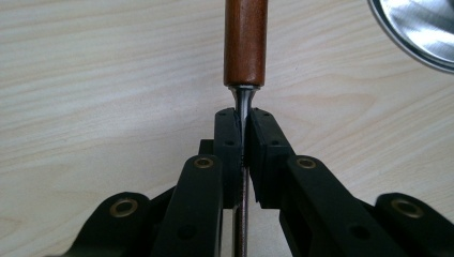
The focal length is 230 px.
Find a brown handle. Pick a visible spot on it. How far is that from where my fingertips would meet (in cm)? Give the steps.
Where the fingertips would meet: pixel (247, 132), depth ≈ 11.2 cm
Brown handle: pixel (244, 47), depth ≈ 9.4 cm
Forward = object depth − fingertip depth = 9.4 − 11.2 = -1.8 cm
Right of the fingertips ≈ -0.3 cm
Down from the fingertips ≈ -3.5 cm
Straight-line distance = √(forward² + right² + down²) = √((-1.8)² + (-0.3)² + (-3.5)²) = 3.9 cm
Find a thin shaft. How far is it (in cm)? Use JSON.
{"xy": [243, 92], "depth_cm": 10.0}
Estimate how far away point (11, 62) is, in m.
0.14
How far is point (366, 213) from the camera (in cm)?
5.5
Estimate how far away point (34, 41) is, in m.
0.15
